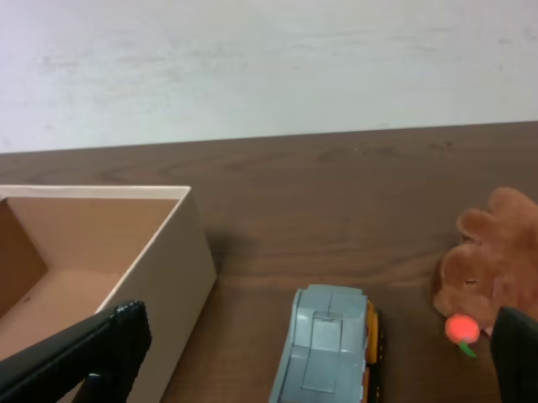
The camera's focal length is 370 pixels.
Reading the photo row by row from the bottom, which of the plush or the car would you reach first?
the car
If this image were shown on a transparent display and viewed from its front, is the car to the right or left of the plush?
left
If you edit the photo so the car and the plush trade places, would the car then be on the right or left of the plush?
right
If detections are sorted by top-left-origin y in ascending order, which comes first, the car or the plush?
the plush
